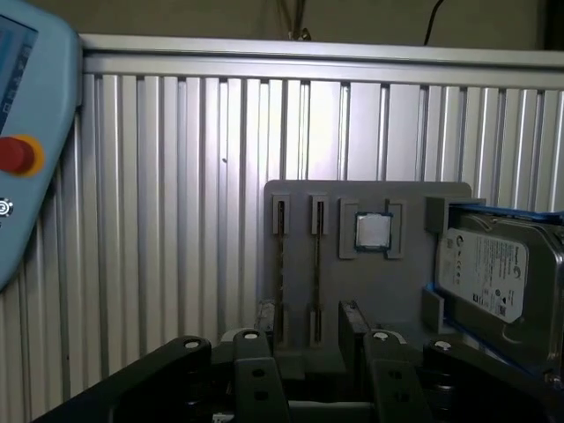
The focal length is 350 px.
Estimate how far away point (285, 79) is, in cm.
33.6
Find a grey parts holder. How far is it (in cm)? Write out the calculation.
Location: (386, 281)
Edges: (265, 264), (433, 266)
Size in pixels = sqrt((433 - 265)^2 + (266 - 264)^2) = 168 px
Actual size ≈ 16.8 cm
Distance = focal length * actual size / size in pixels = 350 * 16.8 / 168 = 35.0 cm
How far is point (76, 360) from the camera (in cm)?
35.5
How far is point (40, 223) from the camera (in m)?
0.342
